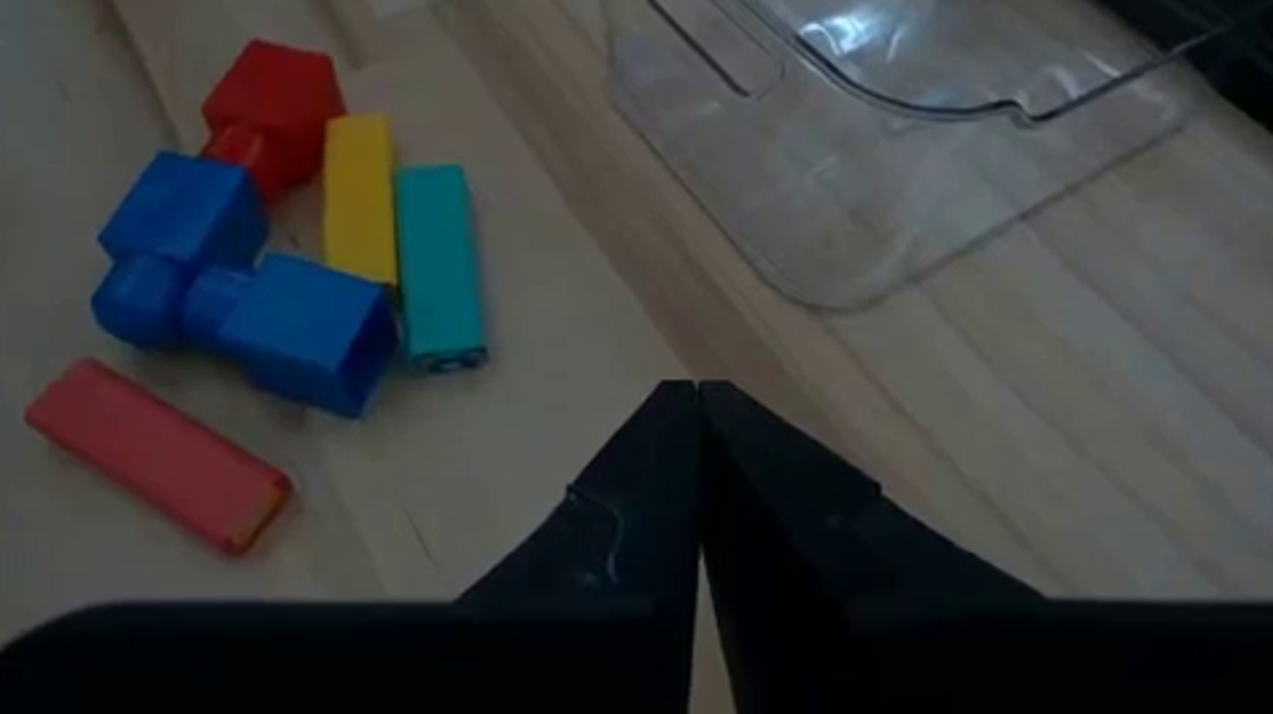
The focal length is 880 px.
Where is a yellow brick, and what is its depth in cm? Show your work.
Pixel: (360, 246)
Opposite edges: (324, 202), (392, 202)
Span in the image = 392 - 324 = 68 px
True span ≈ 2.3 cm
Distance from the camera = focal length × true span / span in the image = 880 × 2.3 / 68 = 29.8 cm
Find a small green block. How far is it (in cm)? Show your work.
Pixel: (432, 195)
Opposite edges: (401, 272), (476, 264)
Span in the image = √((476 - 401)² + (272 - 264)²) = 75 px
True span ≈ 2.4 cm
Distance from the camera = focal length × true span / span in the image = 880 × 2.4 / 75 = 28.2 cm
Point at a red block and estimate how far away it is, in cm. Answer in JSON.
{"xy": [98, 413], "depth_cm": 24.8}
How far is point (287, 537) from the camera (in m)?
0.246
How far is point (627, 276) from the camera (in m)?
0.303
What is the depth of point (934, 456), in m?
0.270
